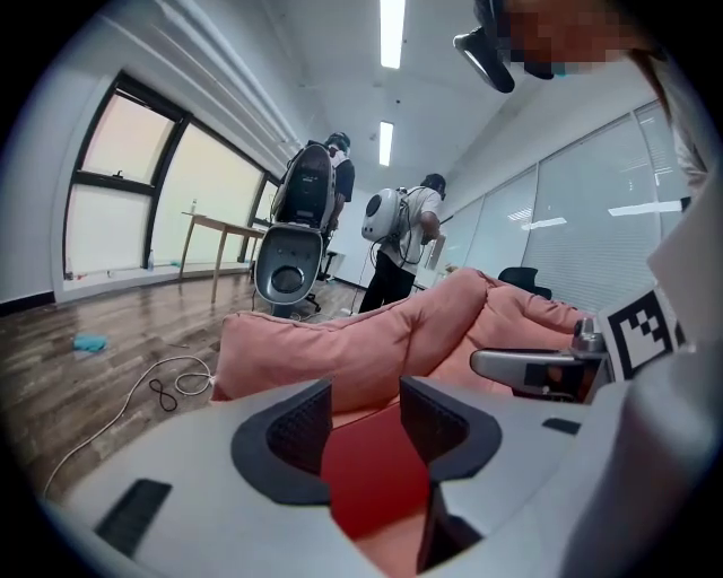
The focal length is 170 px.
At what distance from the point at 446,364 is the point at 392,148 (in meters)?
4.232

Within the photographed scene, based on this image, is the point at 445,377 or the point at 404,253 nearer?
the point at 445,377

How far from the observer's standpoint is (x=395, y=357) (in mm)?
365

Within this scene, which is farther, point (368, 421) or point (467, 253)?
point (467, 253)

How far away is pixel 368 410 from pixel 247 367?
253 millimetres

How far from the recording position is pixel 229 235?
2.233m

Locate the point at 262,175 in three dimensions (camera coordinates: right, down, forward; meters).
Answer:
(-1.723, -1.996, 2.321)

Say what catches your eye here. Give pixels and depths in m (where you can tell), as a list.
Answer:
- grey pod-like chair (288, 254)
- wooden table (223, 228): 1.175 m

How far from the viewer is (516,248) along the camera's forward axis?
1.250m

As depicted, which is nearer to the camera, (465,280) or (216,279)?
(465,280)

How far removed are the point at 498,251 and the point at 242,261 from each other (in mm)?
3745

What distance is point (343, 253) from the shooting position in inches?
163.90

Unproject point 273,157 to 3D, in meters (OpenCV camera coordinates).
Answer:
(-1.397, -2.103, 2.061)

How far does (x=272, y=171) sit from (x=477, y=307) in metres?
3.430

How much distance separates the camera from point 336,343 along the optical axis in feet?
1.044

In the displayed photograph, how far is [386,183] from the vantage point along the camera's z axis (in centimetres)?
383.8

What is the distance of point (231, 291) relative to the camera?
1.643 m

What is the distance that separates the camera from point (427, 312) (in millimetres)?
415
